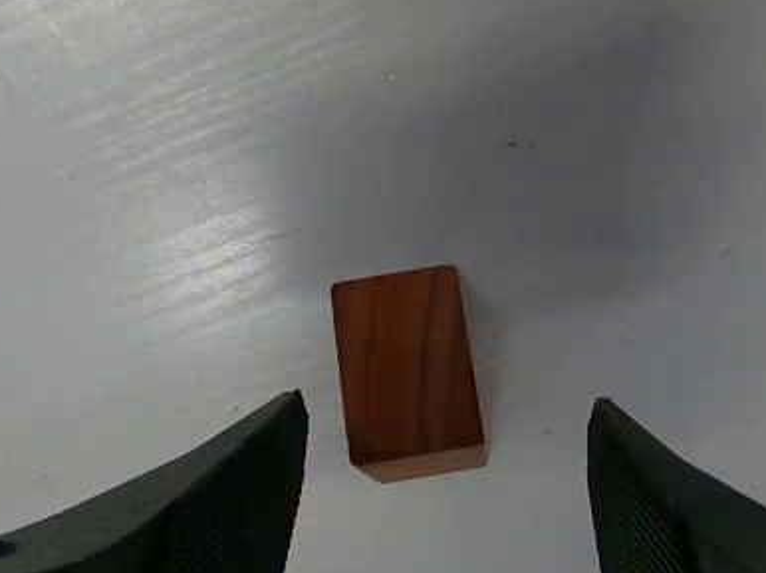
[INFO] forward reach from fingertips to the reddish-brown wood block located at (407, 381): 0.7 in.
